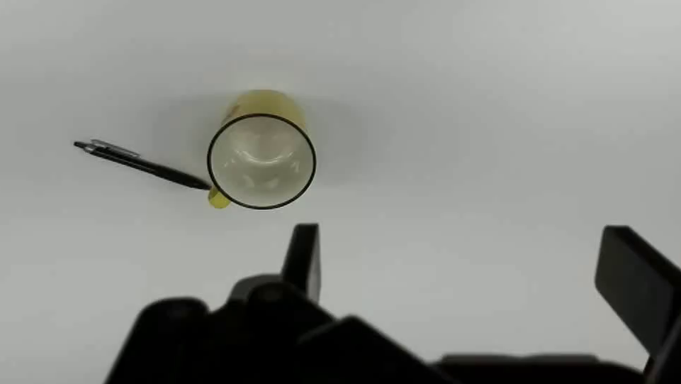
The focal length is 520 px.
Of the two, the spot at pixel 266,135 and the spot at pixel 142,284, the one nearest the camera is the spot at pixel 266,135.
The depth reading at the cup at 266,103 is 49.1cm.
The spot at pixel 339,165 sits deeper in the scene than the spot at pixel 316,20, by 7.8cm.
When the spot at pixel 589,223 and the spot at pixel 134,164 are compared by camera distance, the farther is the spot at pixel 589,223.
